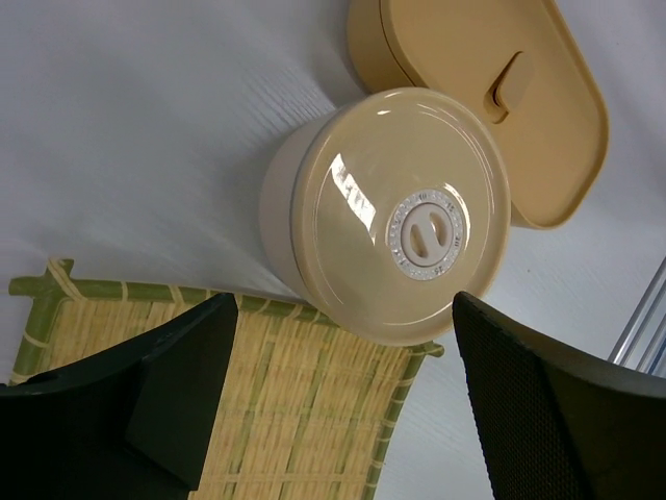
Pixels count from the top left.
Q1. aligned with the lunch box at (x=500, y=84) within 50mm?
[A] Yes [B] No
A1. [B]

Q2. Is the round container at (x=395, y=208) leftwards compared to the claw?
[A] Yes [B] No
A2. [B]

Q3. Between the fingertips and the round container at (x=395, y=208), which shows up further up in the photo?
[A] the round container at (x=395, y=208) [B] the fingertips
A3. [A]

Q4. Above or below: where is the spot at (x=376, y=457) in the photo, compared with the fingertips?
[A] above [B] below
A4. [B]

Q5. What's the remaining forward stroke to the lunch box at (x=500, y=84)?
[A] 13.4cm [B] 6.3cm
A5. [A]

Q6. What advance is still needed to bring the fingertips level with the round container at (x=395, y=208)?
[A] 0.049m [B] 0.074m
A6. [A]

